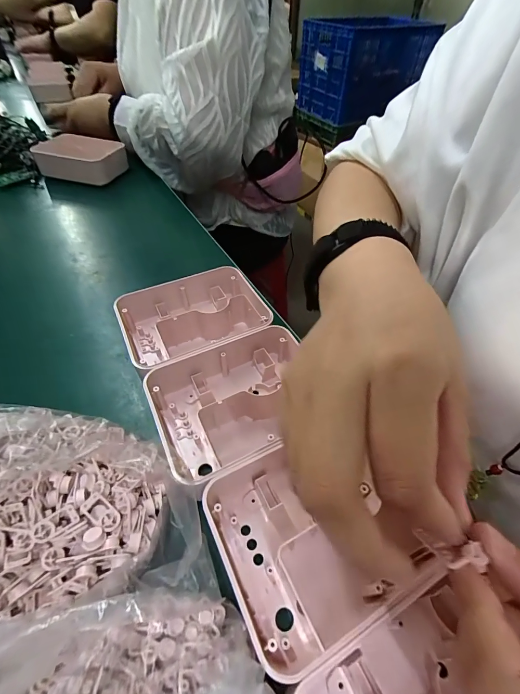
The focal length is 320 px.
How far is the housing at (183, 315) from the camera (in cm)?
30.3
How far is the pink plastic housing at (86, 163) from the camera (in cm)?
54.8
